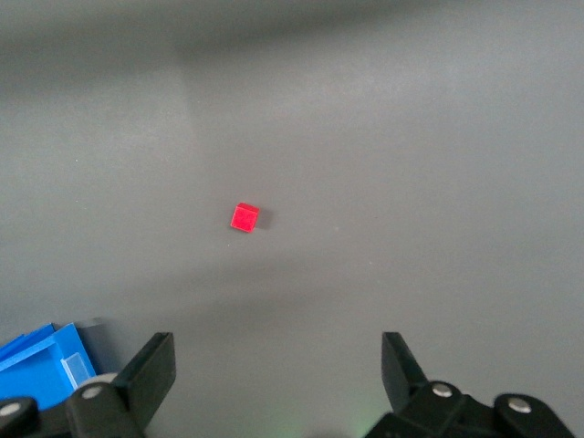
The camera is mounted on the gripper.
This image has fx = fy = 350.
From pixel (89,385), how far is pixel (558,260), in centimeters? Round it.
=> 73 centimeters.
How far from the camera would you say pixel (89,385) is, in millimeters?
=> 110 millimeters.
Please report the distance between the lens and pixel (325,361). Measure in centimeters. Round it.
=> 66 centimeters.
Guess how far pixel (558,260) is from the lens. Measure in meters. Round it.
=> 0.61 meters.
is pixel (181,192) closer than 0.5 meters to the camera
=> No.
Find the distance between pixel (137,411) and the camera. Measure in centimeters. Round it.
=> 12 centimeters.
